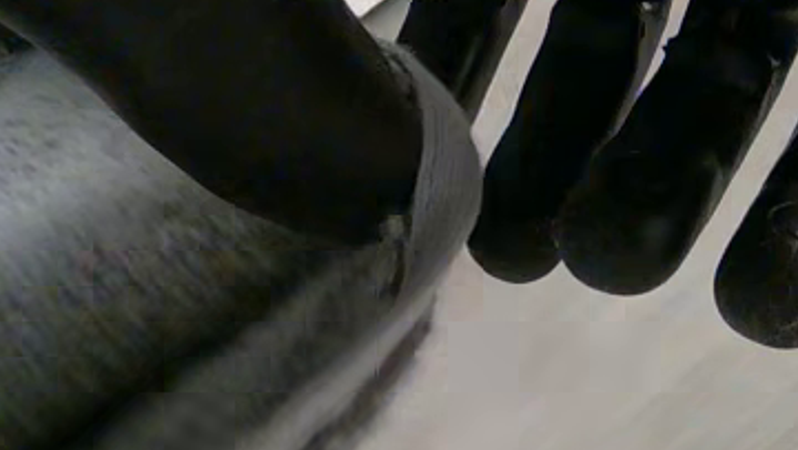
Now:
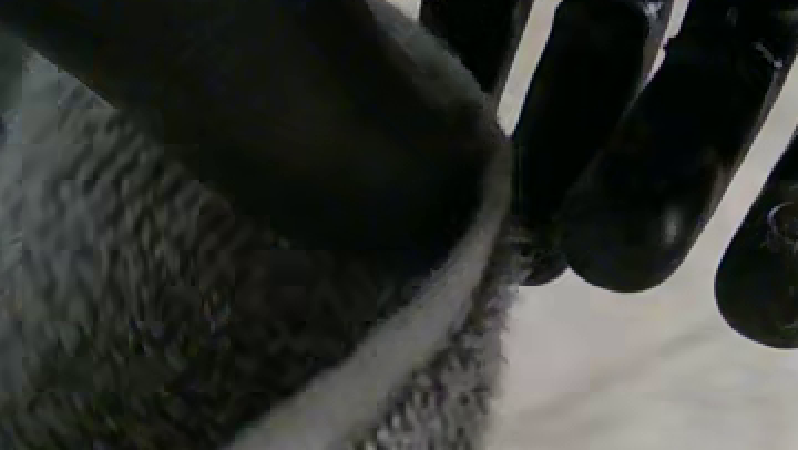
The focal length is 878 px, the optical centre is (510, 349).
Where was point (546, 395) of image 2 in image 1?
out of view
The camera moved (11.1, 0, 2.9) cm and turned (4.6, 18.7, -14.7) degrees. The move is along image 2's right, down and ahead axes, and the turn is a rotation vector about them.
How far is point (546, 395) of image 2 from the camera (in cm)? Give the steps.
In image 1: out of view, so can't triangulate
Estimated depth ≈ 63.0 cm
